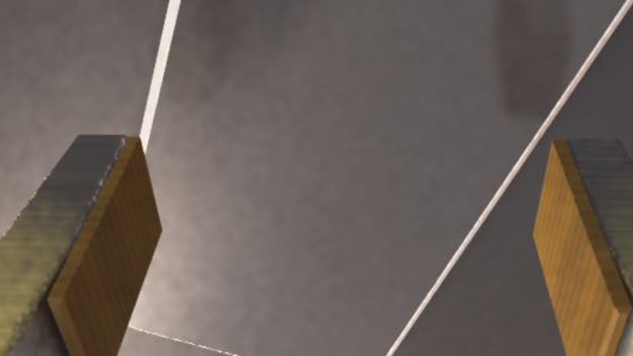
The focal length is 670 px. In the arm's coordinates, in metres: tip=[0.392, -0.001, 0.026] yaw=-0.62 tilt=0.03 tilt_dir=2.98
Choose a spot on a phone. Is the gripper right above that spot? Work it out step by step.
Phone: at (373, 77)
Where the gripper would land: (351, 122)
Offset right in the image ≈ 0.004 m
Offset up in the image ≈ 0.009 m
Image right, in the arm's axes = (cos(yaw), sin(yaw)) = (cos(-0.62), sin(-0.62)) = (0.814, -0.581)
Image up, in the arm's axes = (-sin(yaw), cos(yaw)) = (0.581, 0.814)
Move = offset right × image right + offset up × image up = 0.004 × (0.814, -0.581) + 0.009 × (0.581, 0.814) = (0.008, 0.005) m
Goal = tip + move = (0.392, -0.001) + (0.008, 0.005) = (0.400, 0.004) m
Distance to move = √(0.008² + 0.005²) = 0.009 m
Lined up (within 0.02 m)? 0.009 < 0.02, so yes
